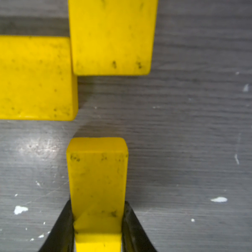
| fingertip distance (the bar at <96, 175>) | 3.9 cm |
